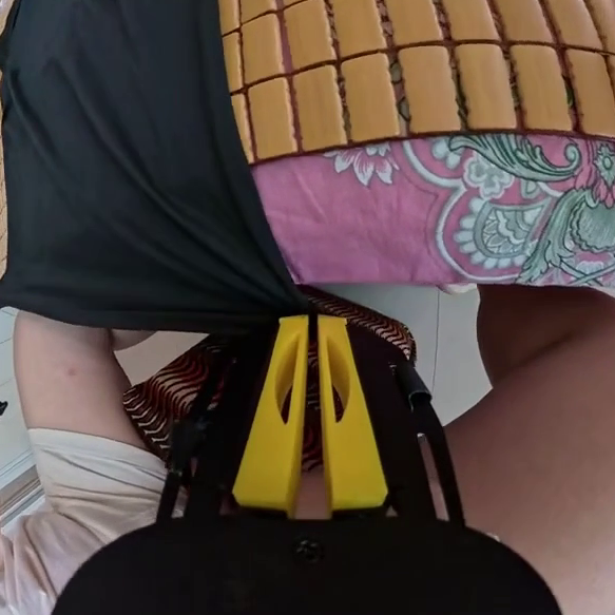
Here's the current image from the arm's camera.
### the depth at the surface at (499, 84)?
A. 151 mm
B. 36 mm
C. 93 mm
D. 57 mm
C.

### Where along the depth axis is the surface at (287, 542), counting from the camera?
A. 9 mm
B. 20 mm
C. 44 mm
C.

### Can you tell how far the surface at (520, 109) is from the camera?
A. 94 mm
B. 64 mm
A.

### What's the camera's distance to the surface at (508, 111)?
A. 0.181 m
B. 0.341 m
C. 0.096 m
C.

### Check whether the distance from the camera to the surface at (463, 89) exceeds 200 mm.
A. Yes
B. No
B.

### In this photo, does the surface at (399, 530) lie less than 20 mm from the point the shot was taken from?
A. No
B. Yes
A.

